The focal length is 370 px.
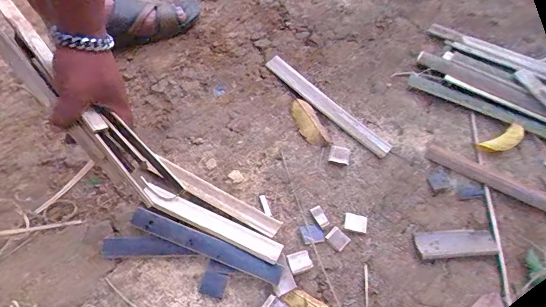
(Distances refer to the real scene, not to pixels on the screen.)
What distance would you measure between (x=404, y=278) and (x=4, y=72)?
2.531 ft

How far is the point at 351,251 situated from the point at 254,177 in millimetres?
174

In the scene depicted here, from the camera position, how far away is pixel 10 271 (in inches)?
18.11

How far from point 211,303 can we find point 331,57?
18.72 inches

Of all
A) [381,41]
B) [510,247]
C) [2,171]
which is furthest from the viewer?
[381,41]

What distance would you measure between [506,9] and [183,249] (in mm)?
746

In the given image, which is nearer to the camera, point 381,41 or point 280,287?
point 280,287

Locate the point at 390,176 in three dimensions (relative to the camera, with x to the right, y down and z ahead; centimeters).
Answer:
(17.7, 3.4, 55.1)

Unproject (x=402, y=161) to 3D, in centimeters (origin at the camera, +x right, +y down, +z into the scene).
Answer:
(20.2, 1.3, 56.7)

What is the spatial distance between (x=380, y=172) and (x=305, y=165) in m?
0.113

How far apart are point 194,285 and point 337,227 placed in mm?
203

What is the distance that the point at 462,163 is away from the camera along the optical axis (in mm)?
565

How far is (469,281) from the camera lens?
462mm

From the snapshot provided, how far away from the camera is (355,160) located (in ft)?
1.851

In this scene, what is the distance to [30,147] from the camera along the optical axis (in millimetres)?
580

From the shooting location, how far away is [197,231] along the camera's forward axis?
1.575ft

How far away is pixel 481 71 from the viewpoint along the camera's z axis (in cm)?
64.6

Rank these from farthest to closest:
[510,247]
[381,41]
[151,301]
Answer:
[381,41], [510,247], [151,301]

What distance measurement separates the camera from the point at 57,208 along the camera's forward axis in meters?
0.516

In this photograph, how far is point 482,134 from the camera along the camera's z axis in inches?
23.48

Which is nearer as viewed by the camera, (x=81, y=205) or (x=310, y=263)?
(x=310, y=263)

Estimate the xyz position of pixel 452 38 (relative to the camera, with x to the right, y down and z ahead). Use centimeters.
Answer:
(34.8, -22.3, 70.9)

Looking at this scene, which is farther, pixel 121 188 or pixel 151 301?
pixel 121 188
